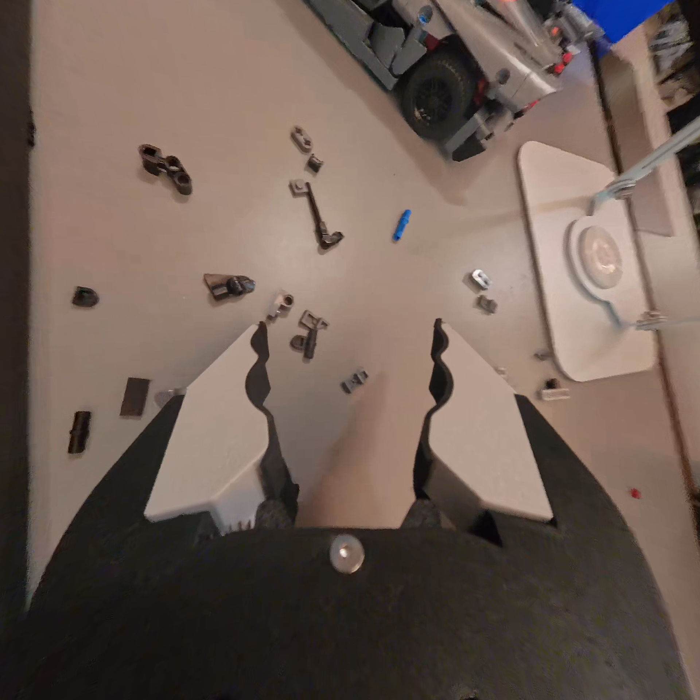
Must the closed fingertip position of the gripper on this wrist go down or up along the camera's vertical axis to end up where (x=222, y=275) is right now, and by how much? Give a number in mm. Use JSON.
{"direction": "up", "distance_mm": 23}

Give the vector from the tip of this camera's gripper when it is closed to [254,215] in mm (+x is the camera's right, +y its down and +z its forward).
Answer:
(-54, -60, 11)

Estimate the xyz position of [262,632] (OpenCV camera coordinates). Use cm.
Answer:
(-1.2, 3.9, 4.1)

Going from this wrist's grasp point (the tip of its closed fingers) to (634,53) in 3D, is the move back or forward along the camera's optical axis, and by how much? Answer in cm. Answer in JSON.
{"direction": "forward", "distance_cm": 26.8}

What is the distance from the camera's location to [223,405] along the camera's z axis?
84mm

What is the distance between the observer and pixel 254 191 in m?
0.17

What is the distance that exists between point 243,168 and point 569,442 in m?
0.31

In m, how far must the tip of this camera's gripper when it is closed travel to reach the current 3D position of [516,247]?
0.19

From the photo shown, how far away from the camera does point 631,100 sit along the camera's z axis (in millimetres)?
392

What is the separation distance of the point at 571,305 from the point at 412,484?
0.22 meters

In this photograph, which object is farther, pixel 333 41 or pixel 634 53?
pixel 634 53

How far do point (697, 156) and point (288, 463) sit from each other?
2.44m

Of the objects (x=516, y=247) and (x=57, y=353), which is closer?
(x=57, y=353)

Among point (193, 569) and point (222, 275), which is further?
point (222, 275)

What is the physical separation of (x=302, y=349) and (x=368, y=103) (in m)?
0.18

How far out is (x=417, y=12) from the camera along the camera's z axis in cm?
17.4

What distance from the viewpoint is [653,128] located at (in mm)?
408

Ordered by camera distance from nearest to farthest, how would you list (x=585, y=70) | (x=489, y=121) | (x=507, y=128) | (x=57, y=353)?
1. (x=57, y=353)
2. (x=489, y=121)
3. (x=507, y=128)
4. (x=585, y=70)

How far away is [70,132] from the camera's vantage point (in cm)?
13.4

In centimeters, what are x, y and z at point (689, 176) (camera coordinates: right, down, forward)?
(158.6, -81.2, 137.3)

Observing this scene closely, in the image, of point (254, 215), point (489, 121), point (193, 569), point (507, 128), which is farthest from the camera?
point (507, 128)

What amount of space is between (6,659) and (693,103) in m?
2.55

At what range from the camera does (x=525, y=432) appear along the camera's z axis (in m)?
0.08

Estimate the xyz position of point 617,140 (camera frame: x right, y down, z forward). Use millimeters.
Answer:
(324, -254, 356)

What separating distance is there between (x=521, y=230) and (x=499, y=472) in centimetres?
26.0

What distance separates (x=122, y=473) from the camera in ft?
0.21

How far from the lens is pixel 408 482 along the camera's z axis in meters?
0.18
